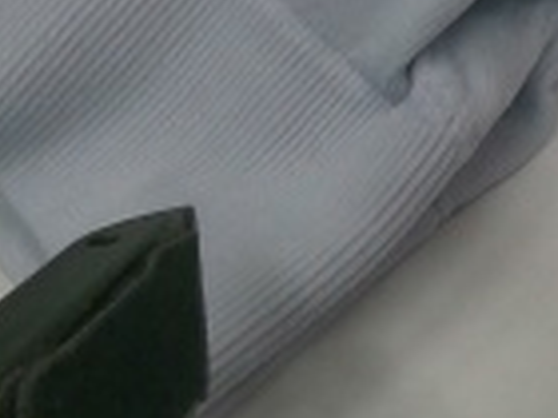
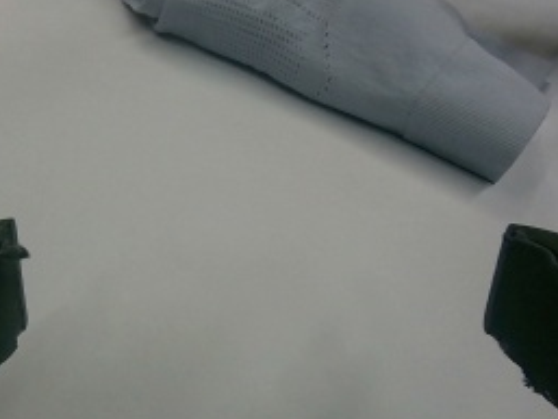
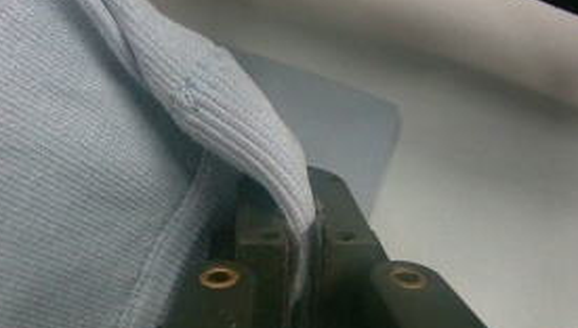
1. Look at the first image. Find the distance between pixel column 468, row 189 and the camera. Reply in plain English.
The estimated depth of pixel column 468, row 189 from the camera is 14.8 cm.
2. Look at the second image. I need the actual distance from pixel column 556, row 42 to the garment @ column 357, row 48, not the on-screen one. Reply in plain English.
A straight line from pixel column 556, row 42 to the garment @ column 357, row 48 would be 24.5 cm long.
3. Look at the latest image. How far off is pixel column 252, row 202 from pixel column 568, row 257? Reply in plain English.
Pixel column 568, row 257 and pixel column 252, row 202 are 12.5 cm apart.
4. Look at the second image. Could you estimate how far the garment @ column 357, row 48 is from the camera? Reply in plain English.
The camera sees the garment @ column 357, row 48 at a depth of 27.6 cm.
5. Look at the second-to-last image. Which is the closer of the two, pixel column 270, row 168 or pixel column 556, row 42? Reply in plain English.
Between pixel column 270, row 168 and pixel column 556, row 42, the lens is nearest to pixel column 270, row 168.
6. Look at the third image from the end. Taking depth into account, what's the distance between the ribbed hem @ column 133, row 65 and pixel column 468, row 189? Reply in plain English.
Going straight from the ribbed hem @ column 133, row 65 to pixel column 468, row 189 covers 5.9 cm.
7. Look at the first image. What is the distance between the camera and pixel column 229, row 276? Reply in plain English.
Along the camera's viewing axis, pixel column 229, row 276 is 13.7 cm out.
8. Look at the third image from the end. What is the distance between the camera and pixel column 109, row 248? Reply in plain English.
The camera sees pixel column 109, row 248 at a depth of 8.8 cm.
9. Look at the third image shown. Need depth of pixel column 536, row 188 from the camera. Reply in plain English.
From the lens, pixel column 536, row 188 is about 17.4 cm away.
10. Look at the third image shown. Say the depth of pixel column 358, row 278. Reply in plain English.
The depth at pixel column 358, row 278 is 8.3 cm.
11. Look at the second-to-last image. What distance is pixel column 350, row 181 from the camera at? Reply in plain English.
Seen from the camera, pixel column 350, row 181 lies at a depth of 24.6 cm.
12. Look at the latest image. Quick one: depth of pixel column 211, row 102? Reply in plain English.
The range from the camera to pixel column 211, row 102 is 9.7 cm.
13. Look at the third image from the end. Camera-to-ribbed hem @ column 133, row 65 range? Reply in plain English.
The estimated depth of the ribbed hem @ column 133, row 65 from the camera is 15.2 cm.
